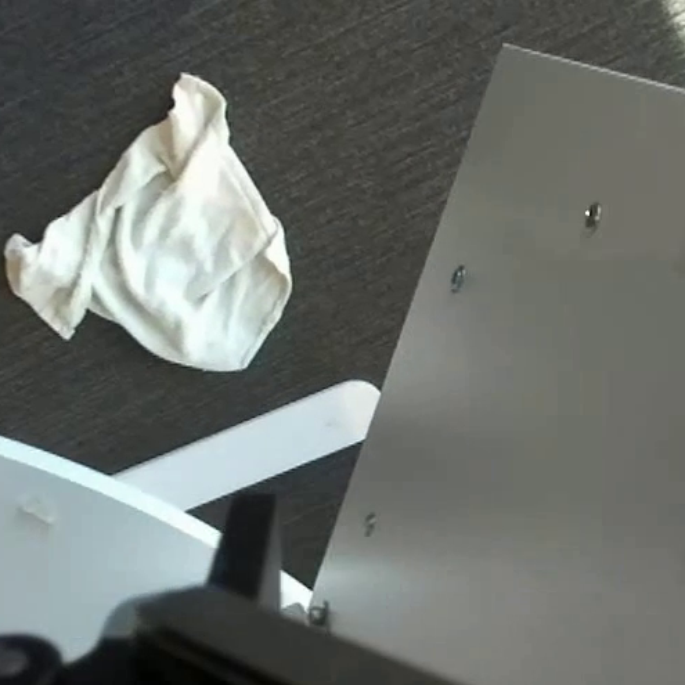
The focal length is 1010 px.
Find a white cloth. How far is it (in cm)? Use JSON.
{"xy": [165, 259], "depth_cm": 120.5}
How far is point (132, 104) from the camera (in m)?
1.156
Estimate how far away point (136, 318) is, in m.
1.224
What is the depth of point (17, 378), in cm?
127.1
